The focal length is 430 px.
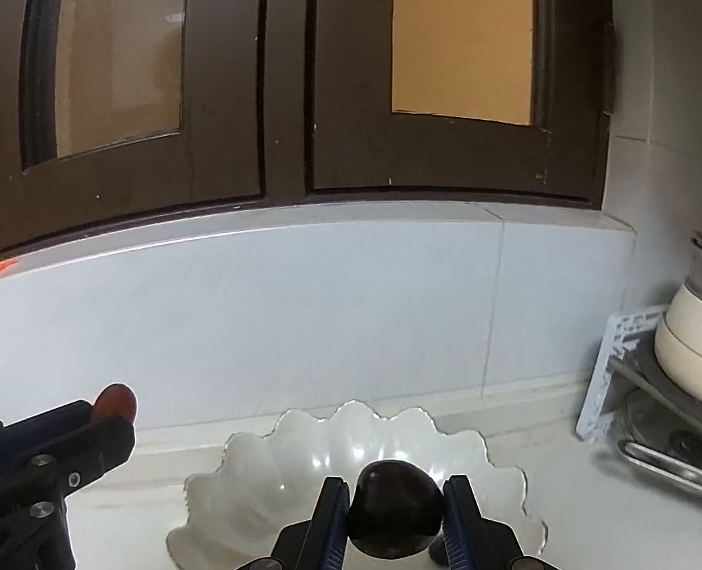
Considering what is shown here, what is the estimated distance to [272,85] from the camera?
0.37 m

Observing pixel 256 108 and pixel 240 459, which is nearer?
pixel 240 459

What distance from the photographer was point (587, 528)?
309 millimetres

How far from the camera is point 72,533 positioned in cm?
31.3

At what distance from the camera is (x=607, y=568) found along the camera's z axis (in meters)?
0.26

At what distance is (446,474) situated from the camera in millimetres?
349

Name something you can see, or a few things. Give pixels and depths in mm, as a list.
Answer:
- bowl [238,486]: 336 mm
- red fruit [114,402]: 144 mm
- round dark plum [393,511]: 100 mm

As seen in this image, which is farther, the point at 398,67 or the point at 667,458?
the point at 398,67

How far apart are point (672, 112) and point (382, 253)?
0.39 m

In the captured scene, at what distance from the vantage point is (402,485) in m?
0.10

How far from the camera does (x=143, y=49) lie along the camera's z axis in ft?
1.14

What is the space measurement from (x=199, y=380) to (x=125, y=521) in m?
0.17

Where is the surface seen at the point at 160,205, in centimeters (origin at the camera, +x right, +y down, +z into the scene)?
(-18.8, -8.6, 38.9)

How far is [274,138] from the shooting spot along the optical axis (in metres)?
0.39

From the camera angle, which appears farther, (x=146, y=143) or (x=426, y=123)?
(x=426, y=123)

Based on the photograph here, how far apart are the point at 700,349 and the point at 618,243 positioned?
0.557ft

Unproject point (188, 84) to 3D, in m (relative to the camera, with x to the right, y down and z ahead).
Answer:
(-0.157, -0.199, 0.358)

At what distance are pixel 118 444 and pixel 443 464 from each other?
0.998 feet
